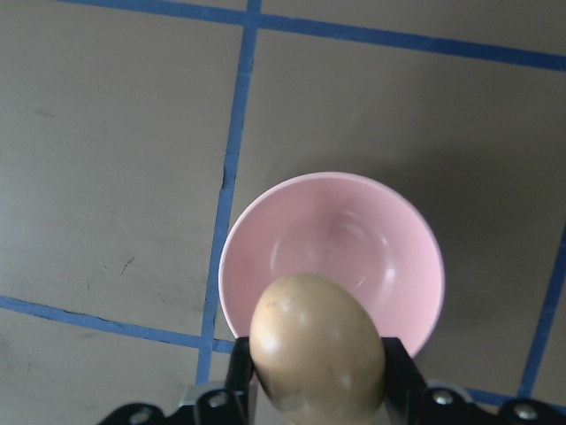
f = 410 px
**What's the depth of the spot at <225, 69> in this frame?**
0.286 meters, roughly.

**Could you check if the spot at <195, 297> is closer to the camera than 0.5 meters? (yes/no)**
yes

